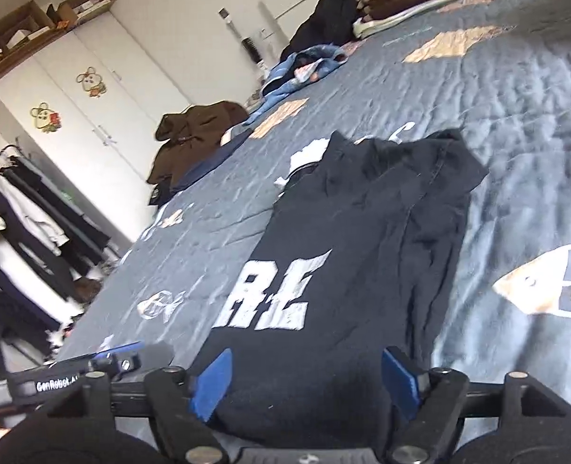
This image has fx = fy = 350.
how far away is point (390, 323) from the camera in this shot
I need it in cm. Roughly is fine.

About 19 centimeters.

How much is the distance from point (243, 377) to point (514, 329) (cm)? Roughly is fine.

Estimated: 19 centimeters.

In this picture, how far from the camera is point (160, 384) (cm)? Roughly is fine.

Maybe 9 centimeters.

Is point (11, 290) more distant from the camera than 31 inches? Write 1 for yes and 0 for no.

1

